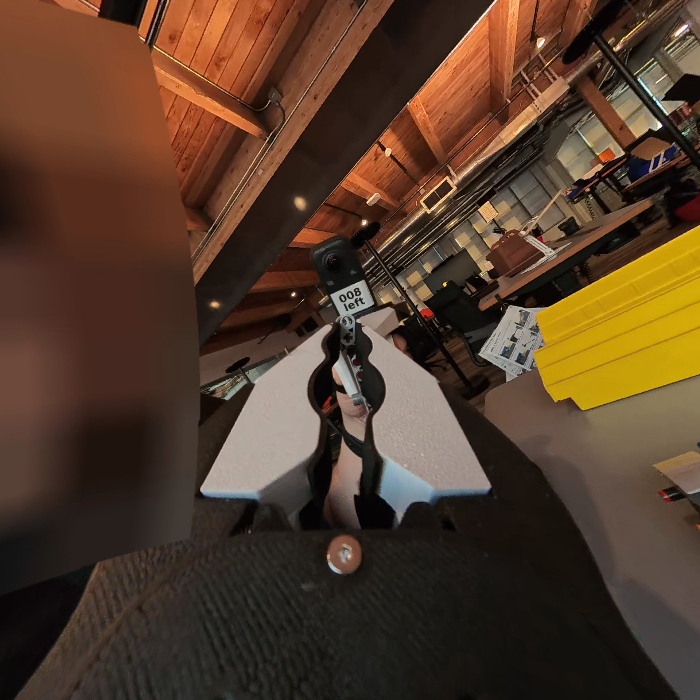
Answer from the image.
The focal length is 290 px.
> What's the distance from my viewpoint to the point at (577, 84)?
About 4.98 m.
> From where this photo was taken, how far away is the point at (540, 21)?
About 4.06 m.
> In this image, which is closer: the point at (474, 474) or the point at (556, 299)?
The point at (474, 474).
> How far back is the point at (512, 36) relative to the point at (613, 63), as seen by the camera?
About 1.45 m.
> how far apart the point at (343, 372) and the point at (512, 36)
About 5.57 m.
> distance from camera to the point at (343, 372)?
About 0.15 m.
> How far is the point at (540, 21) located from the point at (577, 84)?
About 1.52 m.
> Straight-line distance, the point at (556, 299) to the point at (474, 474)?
About 2.60 m.
